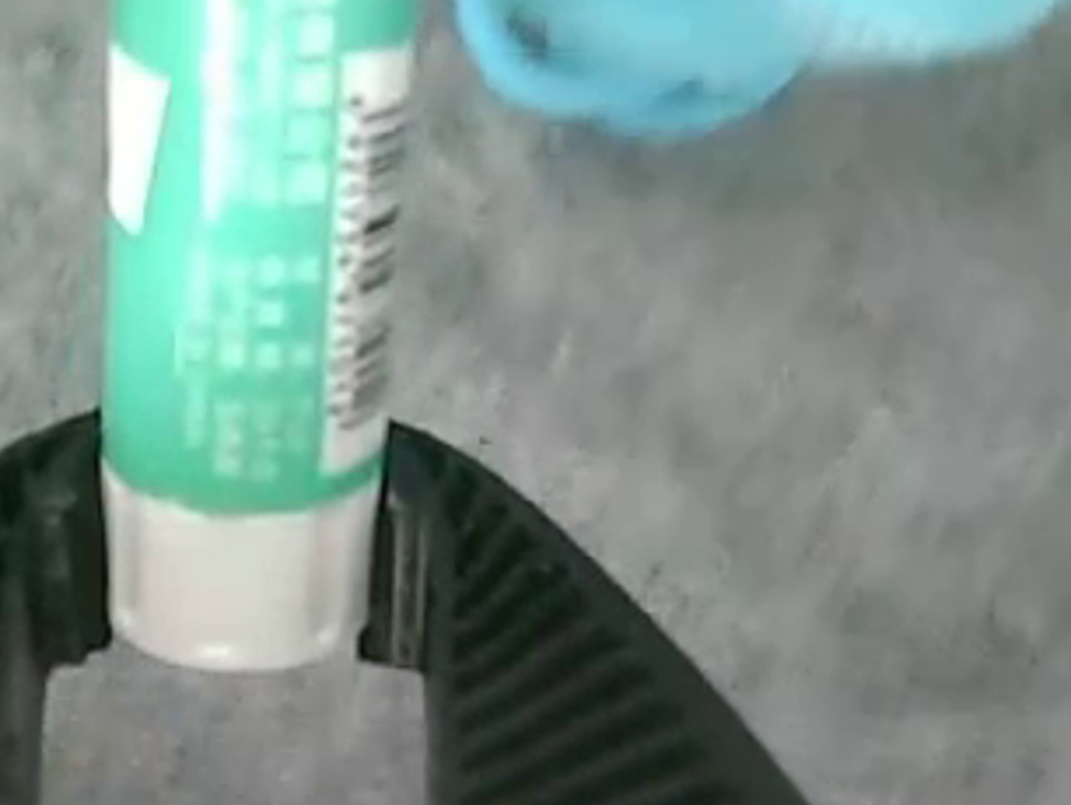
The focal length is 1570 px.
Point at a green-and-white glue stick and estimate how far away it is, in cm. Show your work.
Position in the image: (246, 225)
Opposite edges: (105, 114), (406, 117)
Apparent size = √((406 - 105)² + (117 - 114)²) = 301 px
True size ≈ 2.0 cm
Depth = focal length · true size / apparent size = 1570 · 2.0 / 301 = 10.4 cm
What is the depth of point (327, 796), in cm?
24.3
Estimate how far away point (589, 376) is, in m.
0.213
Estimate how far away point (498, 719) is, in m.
0.098
